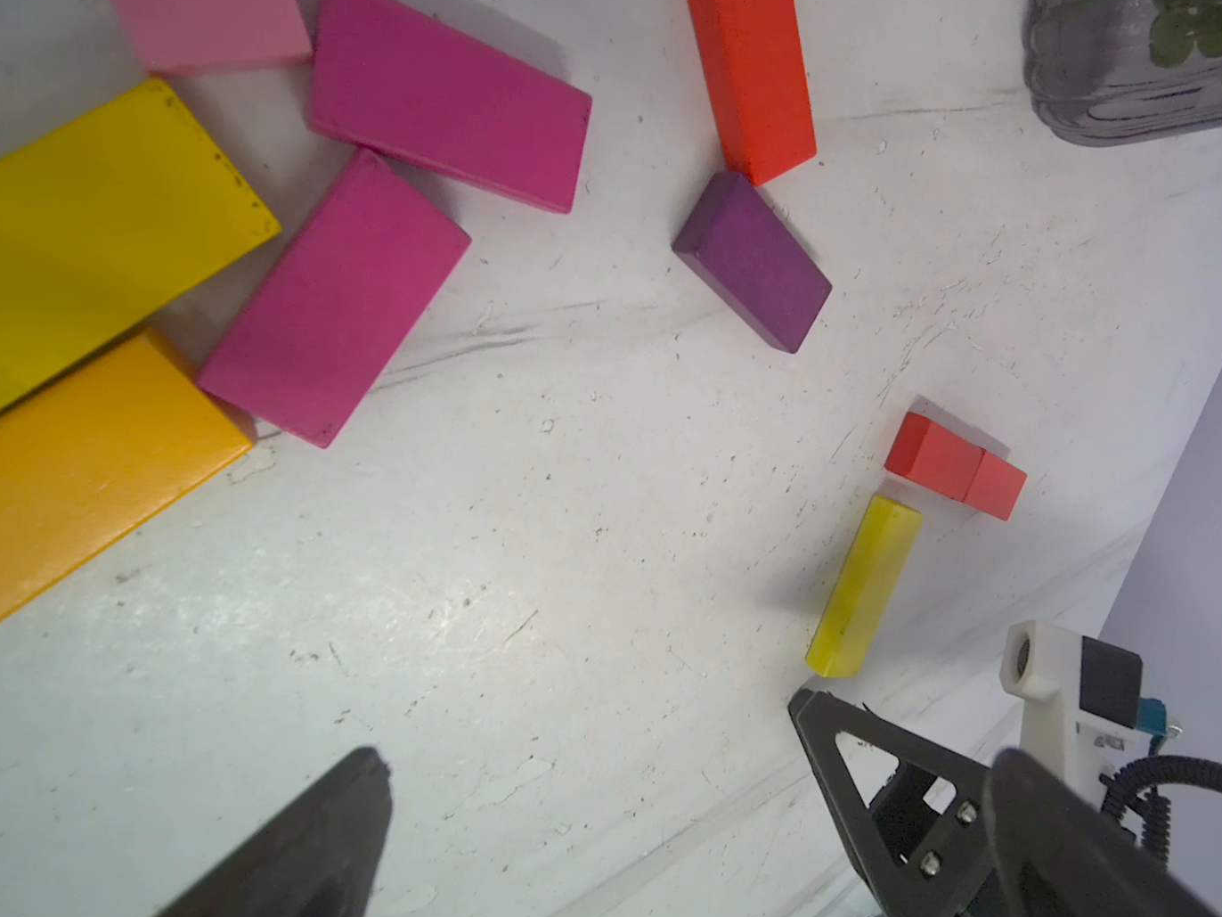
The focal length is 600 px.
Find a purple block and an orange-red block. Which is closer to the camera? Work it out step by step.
Purple block: at (751, 257), depth ≈ 19.8 cm
Orange-red block: at (746, 54), depth ≈ 17.5 cm
Comparison: 17.5 < 19.8
Closer to the camera: orange-red block
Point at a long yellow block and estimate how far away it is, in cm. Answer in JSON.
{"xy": [867, 582], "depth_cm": 29.7}
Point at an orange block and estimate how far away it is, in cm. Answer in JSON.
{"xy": [47, 479], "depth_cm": 11.6}
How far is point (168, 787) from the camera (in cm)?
15.8
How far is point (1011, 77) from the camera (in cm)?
26.6
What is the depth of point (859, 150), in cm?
22.7
